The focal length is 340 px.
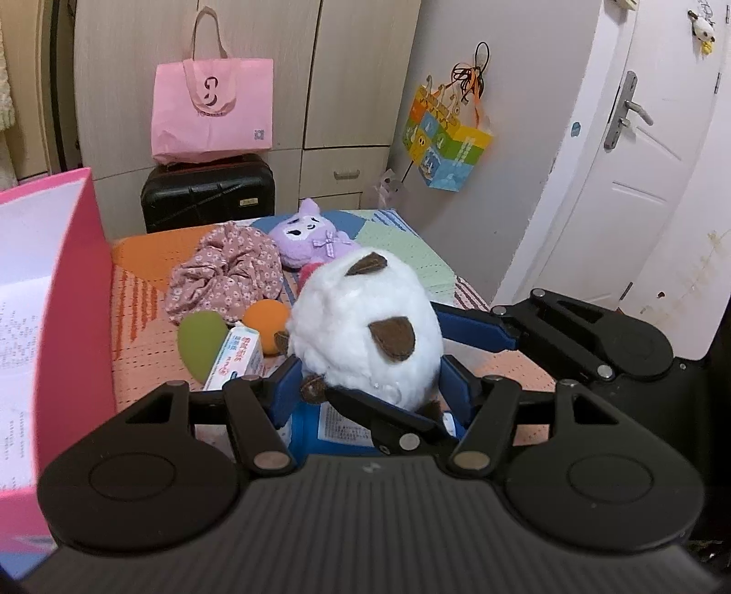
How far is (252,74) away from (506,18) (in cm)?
67.7

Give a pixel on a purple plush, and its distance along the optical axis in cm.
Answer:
[310,238], 32.4 cm

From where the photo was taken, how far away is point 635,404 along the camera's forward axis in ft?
0.330

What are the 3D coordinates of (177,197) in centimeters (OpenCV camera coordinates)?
(-46.3, -20.4, 71.2)

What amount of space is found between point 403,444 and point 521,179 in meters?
0.775

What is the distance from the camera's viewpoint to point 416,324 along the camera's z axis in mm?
143

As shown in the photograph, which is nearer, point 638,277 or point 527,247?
point 527,247

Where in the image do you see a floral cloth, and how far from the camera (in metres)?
[224, 273], 0.270 metres

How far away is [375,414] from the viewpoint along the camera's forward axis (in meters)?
0.125

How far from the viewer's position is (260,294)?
27.6 cm

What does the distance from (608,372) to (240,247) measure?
0.959 feet

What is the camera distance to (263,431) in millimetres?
72

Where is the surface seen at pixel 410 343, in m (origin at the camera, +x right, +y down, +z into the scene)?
(0.017, 0.025, 0.137)

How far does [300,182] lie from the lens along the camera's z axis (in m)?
1.116

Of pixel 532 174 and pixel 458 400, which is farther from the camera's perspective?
pixel 532 174

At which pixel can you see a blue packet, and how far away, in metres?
(338, 430), 0.195 metres

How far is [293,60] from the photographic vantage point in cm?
82.4

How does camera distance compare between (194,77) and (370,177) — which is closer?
(194,77)

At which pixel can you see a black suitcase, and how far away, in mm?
[205,192], 741 mm

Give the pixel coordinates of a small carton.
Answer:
(238, 360)

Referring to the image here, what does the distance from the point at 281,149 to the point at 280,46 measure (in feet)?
1.104

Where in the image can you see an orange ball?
(265, 320)

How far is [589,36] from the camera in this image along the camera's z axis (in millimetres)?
453
